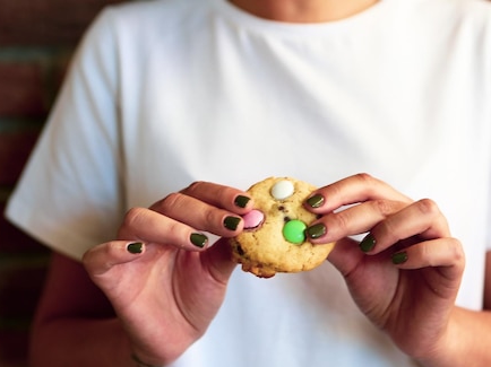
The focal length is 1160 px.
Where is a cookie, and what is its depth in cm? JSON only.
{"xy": [278, 230], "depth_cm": 72.4}
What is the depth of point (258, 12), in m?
0.838
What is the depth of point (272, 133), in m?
0.825
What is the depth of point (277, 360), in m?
0.823
